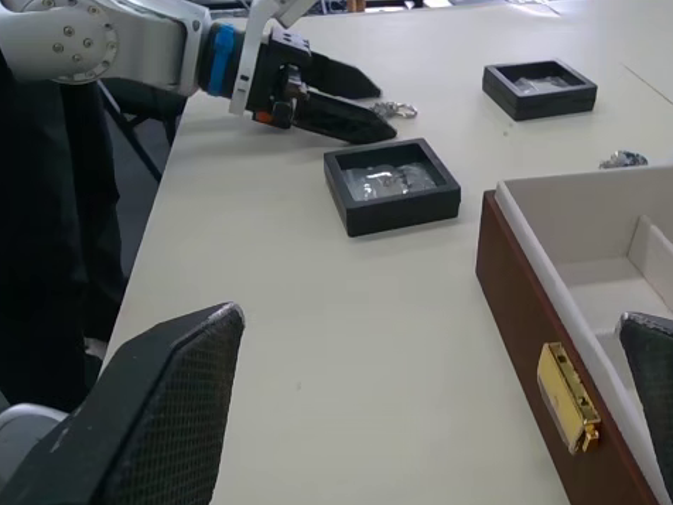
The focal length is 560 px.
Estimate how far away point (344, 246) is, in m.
0.315
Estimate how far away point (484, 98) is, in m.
0.461
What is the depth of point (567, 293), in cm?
19.2
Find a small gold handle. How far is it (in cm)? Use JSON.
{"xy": [576, 416], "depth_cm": 17.3}
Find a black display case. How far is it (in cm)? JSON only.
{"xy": [386, 187], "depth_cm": 34.5}
